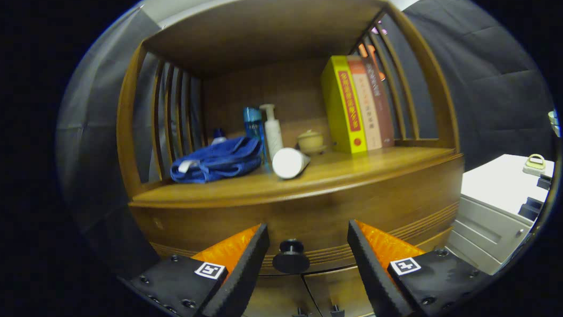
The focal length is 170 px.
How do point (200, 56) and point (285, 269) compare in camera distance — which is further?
point (200, 56)

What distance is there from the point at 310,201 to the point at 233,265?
0.123m

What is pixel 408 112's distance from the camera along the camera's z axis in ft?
0.915

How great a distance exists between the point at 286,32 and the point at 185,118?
0.395 m

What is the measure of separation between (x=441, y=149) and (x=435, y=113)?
73 mm

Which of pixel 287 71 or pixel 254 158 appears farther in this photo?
pixel 287 71

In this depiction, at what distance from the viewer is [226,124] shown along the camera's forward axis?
56.4 centimetres

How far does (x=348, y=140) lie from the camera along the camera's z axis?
384 millimetres

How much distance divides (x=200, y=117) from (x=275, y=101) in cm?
26.7

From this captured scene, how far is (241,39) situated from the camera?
349 millimetres

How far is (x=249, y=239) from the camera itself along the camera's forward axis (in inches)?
4.62

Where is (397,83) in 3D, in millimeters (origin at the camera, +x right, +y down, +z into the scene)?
(258, -201, 298)

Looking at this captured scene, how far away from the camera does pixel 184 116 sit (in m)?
0.444

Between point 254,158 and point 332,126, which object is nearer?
point 254,158

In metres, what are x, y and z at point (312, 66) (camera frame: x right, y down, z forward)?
(0.096, -0.369, 0.525)

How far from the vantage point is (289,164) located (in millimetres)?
216

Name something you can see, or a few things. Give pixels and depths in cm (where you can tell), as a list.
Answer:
- white cabinet (498, 208)
- dark round knob (291, 255)
- countertop (335, 173)
- white pump bottle (272, 128): 50.6 cm
- small lidded jar (311, 141): 46.7 cm
- folded blue towel (217, 159): 30.8 cm

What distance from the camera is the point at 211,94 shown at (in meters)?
0.558
